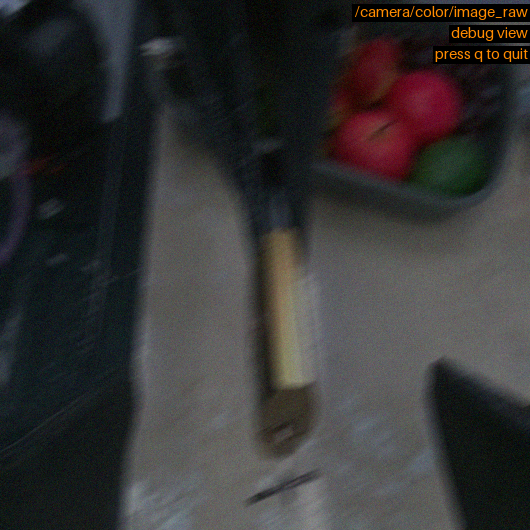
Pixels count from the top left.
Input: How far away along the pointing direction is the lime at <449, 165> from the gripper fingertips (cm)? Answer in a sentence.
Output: The fingertips would draw even with the lime at <449, 165> after a forward move of 32.0cm.
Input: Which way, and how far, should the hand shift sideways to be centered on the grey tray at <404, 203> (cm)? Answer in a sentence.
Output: The lateral move that lines the hand up with the grey tray at <404, 203> is 11.1cm to the right.
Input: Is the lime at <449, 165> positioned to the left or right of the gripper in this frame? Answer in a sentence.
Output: Relative to my fingers, the lime at <449, 165> is on my right.
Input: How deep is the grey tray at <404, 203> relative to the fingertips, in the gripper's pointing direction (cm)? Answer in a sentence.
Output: Measured along the approach axis, the fingertips are short of the grey tray at <404, 203> by 29.6cm.
